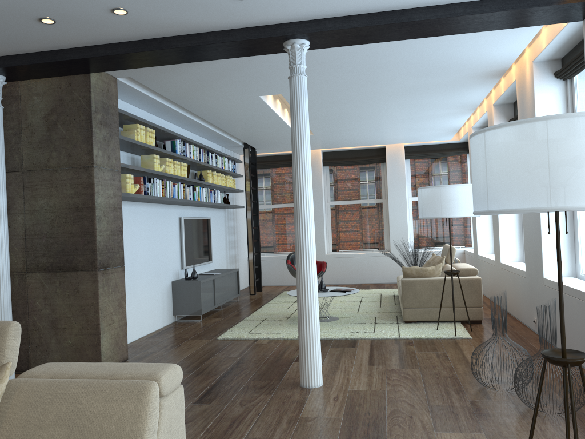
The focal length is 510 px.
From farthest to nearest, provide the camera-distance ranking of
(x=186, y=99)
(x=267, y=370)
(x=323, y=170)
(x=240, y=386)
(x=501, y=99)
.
(x=323, y=170)
(x=501, y=99)
(x=186, y=99)
(x=267, y=370)
(x=240, y=386)

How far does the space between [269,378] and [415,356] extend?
1513 mm

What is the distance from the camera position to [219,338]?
6.18 metres

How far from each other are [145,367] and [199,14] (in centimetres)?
270

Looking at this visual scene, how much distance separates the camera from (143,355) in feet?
18.2

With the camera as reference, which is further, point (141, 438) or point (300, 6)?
point (300, 6)

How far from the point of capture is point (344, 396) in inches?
156

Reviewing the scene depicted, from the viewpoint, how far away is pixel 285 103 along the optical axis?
26.5 ft

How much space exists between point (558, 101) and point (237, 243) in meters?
7.04

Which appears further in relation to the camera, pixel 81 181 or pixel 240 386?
pixel 81 181

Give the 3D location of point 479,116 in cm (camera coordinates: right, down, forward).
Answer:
(315, -173, 854)

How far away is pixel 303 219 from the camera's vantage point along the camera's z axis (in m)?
4.21

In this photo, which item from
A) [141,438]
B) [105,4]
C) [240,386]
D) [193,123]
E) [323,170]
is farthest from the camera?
[323,170]

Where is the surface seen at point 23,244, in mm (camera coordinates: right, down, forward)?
(-2673, 252, 5027)

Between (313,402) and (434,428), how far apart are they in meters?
0.96

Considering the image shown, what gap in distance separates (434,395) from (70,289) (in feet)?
11.4

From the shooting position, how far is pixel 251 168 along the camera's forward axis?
1068 centimetres

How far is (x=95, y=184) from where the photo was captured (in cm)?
490

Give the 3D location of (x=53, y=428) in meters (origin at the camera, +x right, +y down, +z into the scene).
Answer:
(-1.02, 0.90, 2.17)

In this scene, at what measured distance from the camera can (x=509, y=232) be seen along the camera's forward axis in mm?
7422

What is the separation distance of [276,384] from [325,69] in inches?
127

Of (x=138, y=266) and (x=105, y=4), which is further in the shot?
(x=138, y=266)

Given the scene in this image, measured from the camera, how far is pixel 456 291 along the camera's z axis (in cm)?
646
